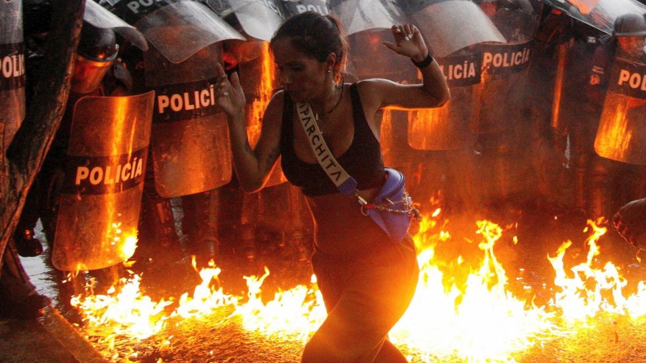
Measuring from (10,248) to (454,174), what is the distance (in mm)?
3958

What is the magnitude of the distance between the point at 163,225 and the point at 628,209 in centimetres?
363

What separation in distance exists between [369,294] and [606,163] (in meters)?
4.14

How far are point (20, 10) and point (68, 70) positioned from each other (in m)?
0.66

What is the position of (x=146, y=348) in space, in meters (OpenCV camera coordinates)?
(-1.07, 1.01, 4.13)

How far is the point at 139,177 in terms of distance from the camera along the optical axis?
438cm

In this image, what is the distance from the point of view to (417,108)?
292 centimetres

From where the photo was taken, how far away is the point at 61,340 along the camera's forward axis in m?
4.09

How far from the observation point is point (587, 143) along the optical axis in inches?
240

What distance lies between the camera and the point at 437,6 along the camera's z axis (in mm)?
5648

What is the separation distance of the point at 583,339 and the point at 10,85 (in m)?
3.56

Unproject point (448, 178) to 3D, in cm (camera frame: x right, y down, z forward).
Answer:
(122, -3, 660)

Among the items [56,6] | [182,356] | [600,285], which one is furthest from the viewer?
[600,285]

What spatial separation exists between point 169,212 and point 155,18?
167cm

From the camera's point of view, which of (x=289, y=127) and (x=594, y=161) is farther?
(x=594, y=161)

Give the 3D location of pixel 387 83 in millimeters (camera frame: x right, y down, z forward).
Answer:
(276, -418, 2918)

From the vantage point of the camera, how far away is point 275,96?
295 centimetres

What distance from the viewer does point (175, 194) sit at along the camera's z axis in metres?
4.70

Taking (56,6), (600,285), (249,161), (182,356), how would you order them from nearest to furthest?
(249,161), (56,6), (182,356), (600,285)

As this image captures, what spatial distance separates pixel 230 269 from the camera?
18.0ft

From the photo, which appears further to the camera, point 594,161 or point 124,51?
point 594,161

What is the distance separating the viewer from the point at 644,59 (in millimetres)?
5270

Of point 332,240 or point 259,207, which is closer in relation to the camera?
point 332,240
